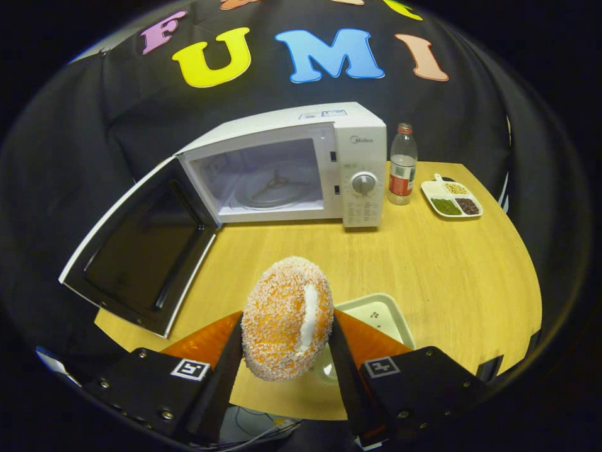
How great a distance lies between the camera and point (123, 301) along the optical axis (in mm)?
195

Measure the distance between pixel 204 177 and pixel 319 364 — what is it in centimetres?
48.4

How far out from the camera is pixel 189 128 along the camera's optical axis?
2.014 ft

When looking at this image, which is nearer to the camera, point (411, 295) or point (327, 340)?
point (327, 340)

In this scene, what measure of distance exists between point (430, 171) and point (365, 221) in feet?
1.31

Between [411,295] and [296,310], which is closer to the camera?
[296,310]

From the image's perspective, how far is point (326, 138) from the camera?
0.31 meters

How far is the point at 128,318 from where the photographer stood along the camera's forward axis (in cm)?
19.3

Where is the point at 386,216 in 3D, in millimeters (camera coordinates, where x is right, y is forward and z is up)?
(204, 445, 27)

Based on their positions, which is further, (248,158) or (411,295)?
(248,158)

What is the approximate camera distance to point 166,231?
0.32 metres

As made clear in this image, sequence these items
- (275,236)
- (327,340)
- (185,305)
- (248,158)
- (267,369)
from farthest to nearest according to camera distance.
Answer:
(248,158)
(275,236)
(185,305)
(327,340)
(267,369)

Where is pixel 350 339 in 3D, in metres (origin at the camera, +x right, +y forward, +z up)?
(0.029, 0.093, -0.072)

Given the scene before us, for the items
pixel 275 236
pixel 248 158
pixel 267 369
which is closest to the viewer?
pixel 267 369

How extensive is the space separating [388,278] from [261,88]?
28.21 inches

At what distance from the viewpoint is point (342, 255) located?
0.39 metres

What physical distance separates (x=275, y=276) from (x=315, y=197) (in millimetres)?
367

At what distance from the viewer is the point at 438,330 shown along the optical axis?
0.22m

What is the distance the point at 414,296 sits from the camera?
287mm

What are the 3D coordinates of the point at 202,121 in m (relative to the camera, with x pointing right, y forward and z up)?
(-0.366, 0.601, 0.459)

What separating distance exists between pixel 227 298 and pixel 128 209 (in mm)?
260

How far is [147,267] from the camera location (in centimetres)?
26.4

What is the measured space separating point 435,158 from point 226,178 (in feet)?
2.49
